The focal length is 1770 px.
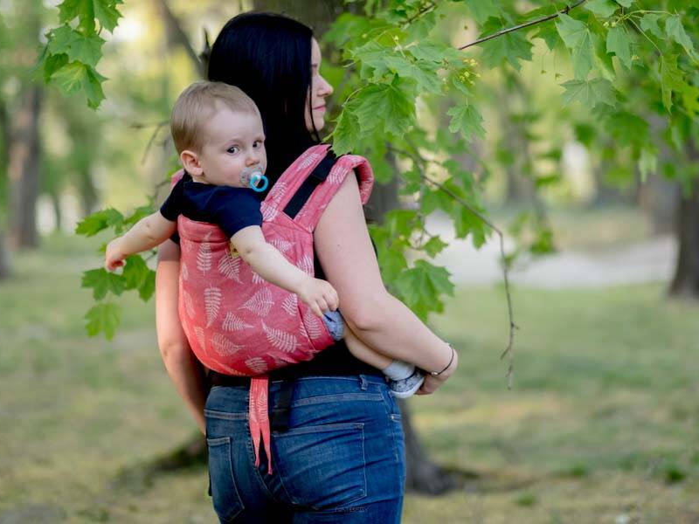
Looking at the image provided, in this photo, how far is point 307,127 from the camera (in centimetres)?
414

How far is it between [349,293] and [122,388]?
44.5 feet

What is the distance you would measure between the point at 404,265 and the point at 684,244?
63.7 feet

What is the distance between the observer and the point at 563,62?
15.7 meters

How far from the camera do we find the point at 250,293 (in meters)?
3.87

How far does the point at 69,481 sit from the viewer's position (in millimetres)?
11104

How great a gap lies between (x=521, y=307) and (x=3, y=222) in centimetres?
2514

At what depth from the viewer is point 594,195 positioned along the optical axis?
6899 centimetres

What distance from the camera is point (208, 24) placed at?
1865 inches

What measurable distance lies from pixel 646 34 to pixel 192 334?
1615 millimetres

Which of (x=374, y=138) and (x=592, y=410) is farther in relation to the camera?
(x=592, y=410)

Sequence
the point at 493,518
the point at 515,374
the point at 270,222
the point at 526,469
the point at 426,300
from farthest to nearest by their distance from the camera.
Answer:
the point at 515,374 > the point at 526,469 > the point at 493,518 > the point at 426,300 > the point at 270,222

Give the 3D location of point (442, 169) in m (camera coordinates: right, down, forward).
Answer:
(0.42, -0.41, 7.89)

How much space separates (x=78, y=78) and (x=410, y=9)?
104cm

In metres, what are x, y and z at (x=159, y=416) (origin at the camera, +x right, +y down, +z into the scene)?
(-1.64, 1.33, 15.22)

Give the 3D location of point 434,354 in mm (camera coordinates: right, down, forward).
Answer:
(199, 215, 4121)

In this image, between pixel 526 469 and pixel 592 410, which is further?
pixel 592 410

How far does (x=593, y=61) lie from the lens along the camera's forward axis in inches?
181

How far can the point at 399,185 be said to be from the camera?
9.97 metres

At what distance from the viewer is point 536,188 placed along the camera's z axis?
35.4 feet

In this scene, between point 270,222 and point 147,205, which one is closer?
point 270,222

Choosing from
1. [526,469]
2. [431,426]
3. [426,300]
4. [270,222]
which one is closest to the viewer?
[270,222]

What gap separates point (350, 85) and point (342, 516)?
3.82 meters
